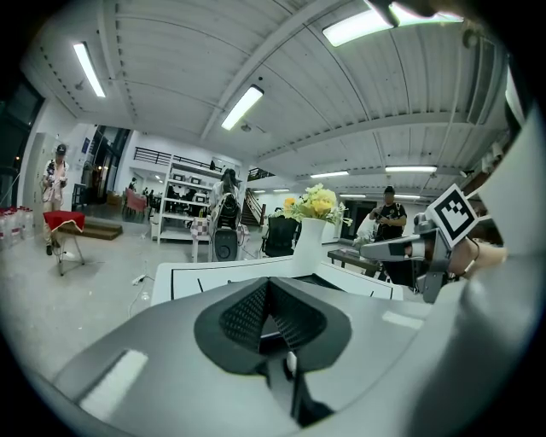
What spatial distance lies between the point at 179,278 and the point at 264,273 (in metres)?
0.29

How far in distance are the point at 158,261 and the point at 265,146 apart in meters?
3.66

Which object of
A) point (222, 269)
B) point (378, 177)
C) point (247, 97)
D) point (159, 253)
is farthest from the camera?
point (378, 177)

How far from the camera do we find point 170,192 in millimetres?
2984

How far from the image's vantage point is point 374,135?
1.90m

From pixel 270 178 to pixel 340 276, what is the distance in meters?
4.70

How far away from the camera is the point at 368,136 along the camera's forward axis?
2015 millimetres

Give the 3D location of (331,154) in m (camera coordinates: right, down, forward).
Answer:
(1.665, -1.696, 3.086)

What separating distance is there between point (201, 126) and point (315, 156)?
3168mm

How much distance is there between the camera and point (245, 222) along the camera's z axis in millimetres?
5072

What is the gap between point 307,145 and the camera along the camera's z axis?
8.838 feet

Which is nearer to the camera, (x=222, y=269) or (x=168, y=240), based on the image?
(x=222, y=269)

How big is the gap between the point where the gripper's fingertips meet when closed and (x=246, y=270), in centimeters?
40.7

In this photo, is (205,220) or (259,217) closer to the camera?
(205,220)

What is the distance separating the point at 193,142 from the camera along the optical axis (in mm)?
2994

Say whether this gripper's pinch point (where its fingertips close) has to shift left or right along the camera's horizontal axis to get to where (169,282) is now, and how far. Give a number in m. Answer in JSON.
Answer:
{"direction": "left", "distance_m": 0.285}

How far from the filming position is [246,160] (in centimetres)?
403.0

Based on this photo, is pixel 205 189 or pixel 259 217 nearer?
pixel 205 189

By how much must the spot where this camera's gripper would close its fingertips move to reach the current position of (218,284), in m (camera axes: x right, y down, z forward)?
(-0.160, 0.150, 0.232)

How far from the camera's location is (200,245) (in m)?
2.81

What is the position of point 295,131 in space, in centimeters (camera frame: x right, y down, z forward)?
(56.8, -188.0, 251.8)

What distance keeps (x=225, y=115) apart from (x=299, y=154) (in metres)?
2.20

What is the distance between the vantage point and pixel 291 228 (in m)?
2.29

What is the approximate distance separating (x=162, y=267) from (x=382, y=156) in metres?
4.21

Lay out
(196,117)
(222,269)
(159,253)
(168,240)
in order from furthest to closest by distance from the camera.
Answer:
(168,240) > (196,117) > (159,253) > (222,269)

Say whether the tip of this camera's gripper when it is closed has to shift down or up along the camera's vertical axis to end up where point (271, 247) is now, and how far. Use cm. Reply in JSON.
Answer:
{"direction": "down", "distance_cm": 50.2}

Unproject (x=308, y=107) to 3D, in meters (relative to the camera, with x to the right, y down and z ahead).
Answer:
(0.656, -1.870, 1.751)
